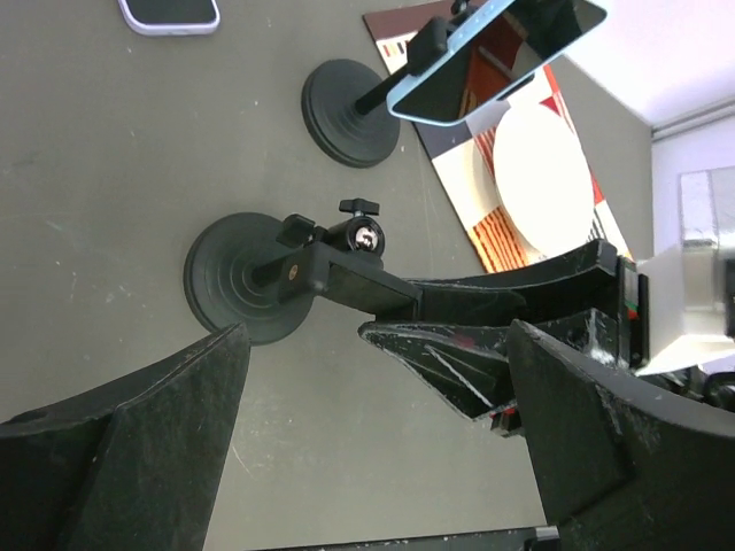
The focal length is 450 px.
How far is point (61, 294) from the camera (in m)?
0.307
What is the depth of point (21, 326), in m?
0.293
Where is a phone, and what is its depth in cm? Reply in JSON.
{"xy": [152, 17], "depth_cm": 35.4}
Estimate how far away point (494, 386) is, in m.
0.229
